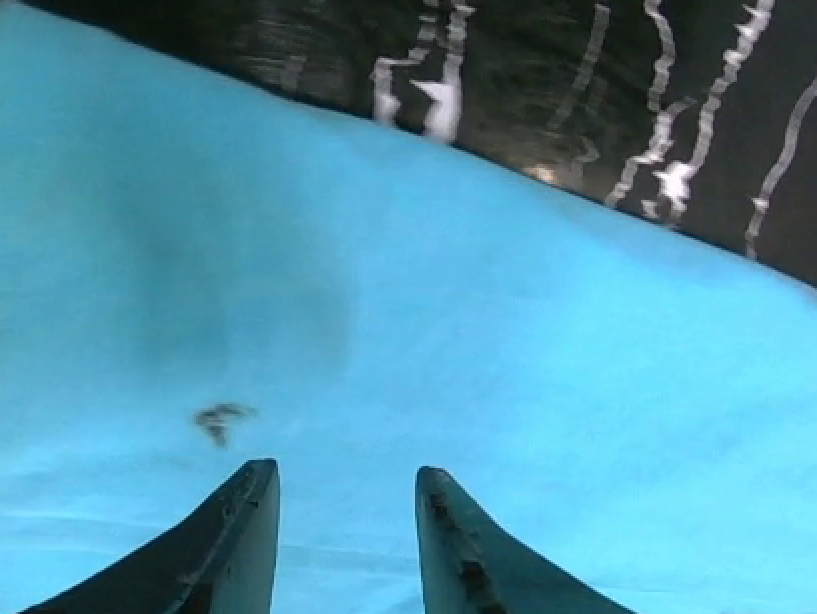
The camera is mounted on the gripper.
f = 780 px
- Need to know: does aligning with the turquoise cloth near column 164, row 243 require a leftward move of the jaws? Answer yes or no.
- Yes.
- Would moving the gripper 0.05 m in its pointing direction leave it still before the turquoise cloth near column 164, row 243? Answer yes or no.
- No.
